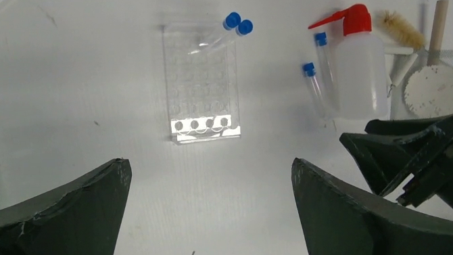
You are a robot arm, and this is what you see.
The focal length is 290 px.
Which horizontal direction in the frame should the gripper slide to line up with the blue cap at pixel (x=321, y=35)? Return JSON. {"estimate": "right"}
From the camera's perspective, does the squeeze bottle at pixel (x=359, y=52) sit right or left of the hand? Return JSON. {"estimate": "right"}
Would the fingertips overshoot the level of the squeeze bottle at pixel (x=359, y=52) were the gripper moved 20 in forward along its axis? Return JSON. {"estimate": true}
